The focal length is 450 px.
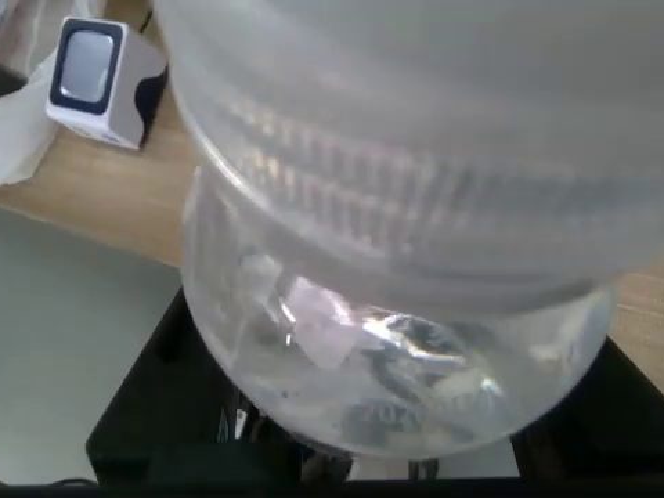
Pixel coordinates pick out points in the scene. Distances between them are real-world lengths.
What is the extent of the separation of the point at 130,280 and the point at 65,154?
91.4 cm

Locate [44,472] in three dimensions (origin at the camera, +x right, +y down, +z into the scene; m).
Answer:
(-0.840, 0.655, 1.299)

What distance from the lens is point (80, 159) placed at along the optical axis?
50.8 centimetres

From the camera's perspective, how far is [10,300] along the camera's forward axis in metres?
1.47

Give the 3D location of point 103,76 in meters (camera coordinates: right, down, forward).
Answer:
(-0.225, -0.170, 0.439)

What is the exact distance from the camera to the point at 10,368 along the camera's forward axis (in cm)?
141.1

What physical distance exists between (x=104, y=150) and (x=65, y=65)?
0.299 feet

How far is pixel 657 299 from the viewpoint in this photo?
13.06 inches

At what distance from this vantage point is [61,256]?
1446 millimetres

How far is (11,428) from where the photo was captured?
53.68 inches

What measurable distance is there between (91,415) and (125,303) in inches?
13.13

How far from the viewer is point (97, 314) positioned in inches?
53.78

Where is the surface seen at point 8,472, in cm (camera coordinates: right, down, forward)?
(-96.5, 66.9, 132.3)

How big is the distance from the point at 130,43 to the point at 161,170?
125 millimetres

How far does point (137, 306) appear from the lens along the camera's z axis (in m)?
1.33

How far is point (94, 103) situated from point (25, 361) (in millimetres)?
1311

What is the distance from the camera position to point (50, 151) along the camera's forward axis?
525 mm
